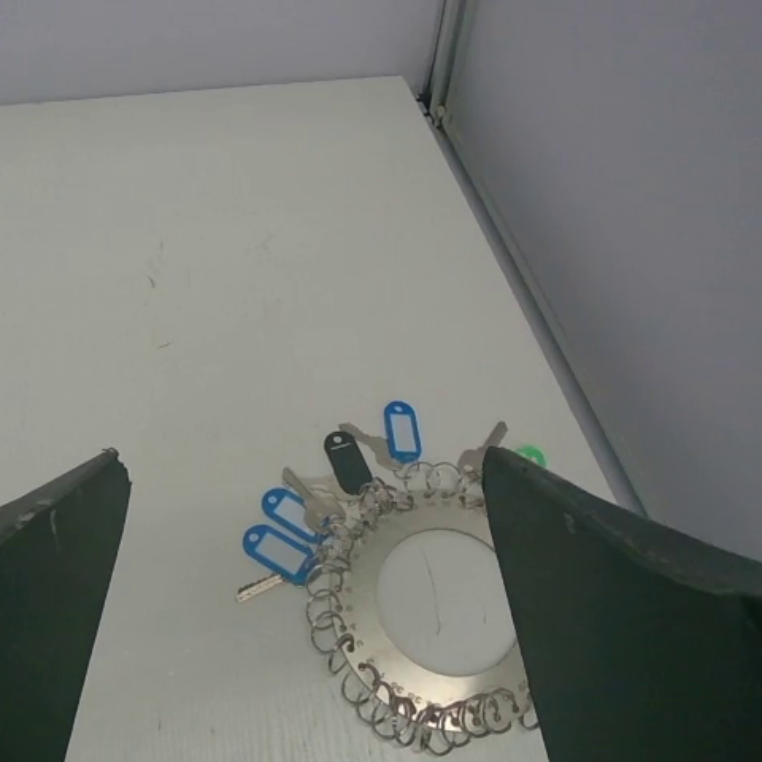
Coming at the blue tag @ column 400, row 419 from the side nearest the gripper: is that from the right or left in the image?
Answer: left
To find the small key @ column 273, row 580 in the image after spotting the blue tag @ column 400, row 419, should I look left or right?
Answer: left
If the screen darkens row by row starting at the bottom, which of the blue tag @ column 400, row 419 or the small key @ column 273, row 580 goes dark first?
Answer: the small key
